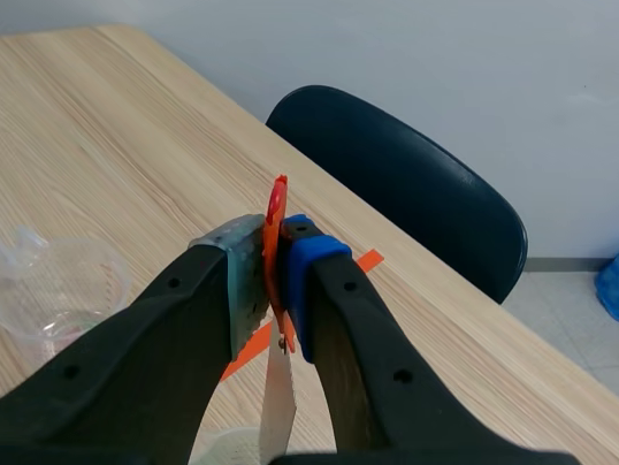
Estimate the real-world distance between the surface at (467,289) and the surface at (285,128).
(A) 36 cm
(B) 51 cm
(A)
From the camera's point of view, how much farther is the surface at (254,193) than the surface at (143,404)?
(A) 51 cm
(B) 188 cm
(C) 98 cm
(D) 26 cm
(A)
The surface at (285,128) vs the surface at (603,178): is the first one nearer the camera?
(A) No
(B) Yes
(B)
